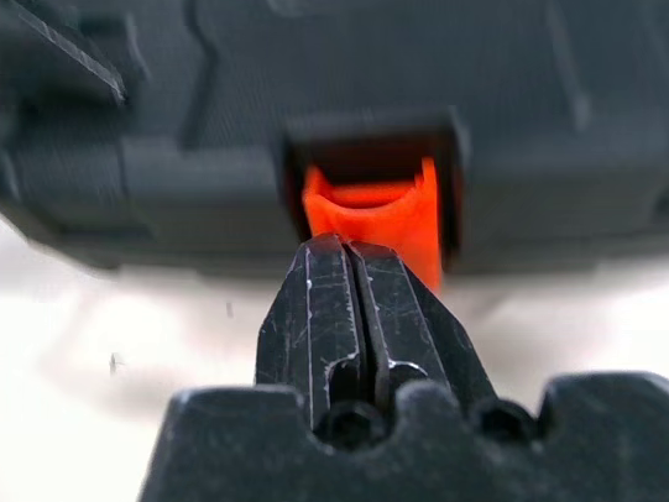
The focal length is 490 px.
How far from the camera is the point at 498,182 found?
0.343ft

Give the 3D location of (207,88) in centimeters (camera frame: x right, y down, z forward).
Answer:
(-3.3, -4.2, 12.4)

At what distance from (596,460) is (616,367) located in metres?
0.098

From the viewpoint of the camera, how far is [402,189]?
10.6 centimetres

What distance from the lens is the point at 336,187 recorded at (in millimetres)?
116

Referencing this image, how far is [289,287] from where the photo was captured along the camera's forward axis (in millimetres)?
78

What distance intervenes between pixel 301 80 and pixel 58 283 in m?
0.121

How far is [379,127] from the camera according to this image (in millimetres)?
107

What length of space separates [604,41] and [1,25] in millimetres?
136

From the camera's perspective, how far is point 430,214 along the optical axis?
10.5cm

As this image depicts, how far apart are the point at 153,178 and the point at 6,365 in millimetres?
97

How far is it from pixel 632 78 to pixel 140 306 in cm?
15.4

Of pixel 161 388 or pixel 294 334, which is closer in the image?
pixel 294 334

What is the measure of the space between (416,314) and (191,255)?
0.093 metres

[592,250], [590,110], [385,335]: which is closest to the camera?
[385,335]

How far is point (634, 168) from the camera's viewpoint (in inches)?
3.98

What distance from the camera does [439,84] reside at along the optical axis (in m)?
0.110

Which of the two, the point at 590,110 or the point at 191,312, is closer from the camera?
the point at 590,110

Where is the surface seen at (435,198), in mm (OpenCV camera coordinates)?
(22, -11, 106)

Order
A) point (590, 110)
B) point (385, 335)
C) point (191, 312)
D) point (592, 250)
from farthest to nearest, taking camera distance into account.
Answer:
point (191, 312) > point (592, 250) > point (590, 110) > point (385, 335)

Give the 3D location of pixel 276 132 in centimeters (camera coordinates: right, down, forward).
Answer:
(-1.3, -2.8, 11.3)

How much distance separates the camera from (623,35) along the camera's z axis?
10.9 cm
